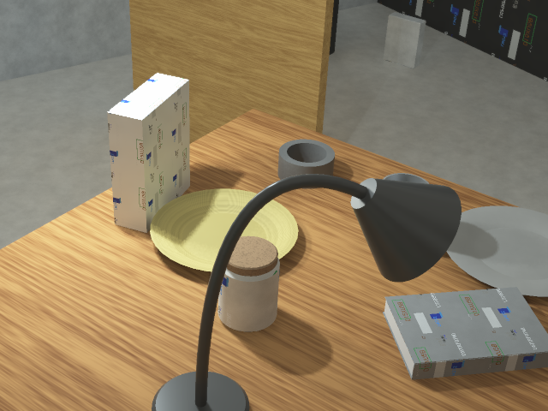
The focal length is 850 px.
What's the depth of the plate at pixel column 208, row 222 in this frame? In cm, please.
147 centimetres
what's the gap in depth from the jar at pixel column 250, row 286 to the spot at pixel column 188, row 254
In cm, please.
19 centimetres
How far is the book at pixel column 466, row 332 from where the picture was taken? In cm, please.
122 centimetres
